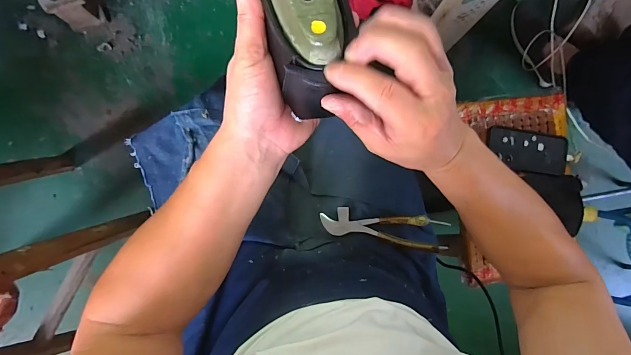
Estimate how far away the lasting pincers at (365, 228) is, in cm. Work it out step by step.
Opposite edges: (323, 226), (447, 247)
Real size across the view ~ 19.8 cm
Size in pixels = sqrt((447 - 323)**2 + (247 - 226)**2) = 126 px
Focal length ~ 340 px
Distance = focal length * real size / size in pixels = 340 * 19.8 / 126 = 53.4 cm
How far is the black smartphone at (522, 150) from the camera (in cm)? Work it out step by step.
Opposite edges: (487, 145), (567, 159)
Real size across the view ~ 16.2 cm
Size in pixels = sqrt((567 - 487)**2 + (159 - 145)**2) = 81 px
Distance = focal length * real size / size in pixels = 340 * 16.2 / 81 = 68.0 cm
